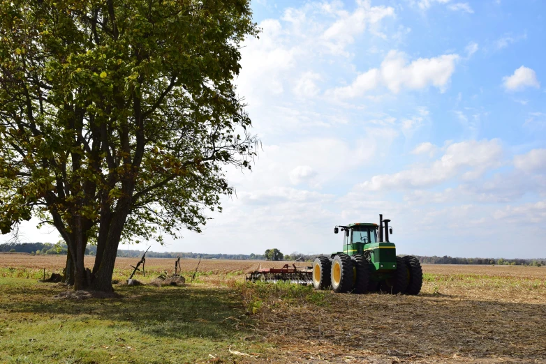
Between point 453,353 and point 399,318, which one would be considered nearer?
point 453,353

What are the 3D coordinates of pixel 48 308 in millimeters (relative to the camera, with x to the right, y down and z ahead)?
(-5817, 3284, 10547)

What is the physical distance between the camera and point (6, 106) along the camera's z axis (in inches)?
523

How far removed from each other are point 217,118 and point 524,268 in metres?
83.8

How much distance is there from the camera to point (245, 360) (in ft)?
20.3

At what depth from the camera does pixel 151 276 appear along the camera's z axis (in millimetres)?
25672

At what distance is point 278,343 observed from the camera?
745 cm

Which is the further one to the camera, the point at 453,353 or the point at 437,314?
the point at 437,314

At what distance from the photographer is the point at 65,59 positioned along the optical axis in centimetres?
1262

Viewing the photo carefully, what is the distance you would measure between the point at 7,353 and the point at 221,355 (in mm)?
3221

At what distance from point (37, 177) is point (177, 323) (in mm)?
6364

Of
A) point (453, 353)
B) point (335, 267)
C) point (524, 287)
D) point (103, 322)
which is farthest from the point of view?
point (524, 287)

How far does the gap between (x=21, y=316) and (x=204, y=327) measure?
14.5 feet

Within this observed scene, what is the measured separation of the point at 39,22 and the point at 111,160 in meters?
4.82

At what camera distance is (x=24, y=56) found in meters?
13.4

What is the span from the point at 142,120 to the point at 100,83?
360cm

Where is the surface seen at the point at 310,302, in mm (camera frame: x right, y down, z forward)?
(1116, 3621, 12164)

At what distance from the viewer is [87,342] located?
681 centimetres

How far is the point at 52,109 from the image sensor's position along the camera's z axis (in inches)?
711

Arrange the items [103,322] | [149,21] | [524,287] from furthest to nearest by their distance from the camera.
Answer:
[524,287] → [149,21] → [103,322]

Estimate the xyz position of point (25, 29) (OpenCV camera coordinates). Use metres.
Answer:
(-7.51, -4.63, 12.35)

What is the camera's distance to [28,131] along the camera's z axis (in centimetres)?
1420

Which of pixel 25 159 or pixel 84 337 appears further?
pixel 25 159
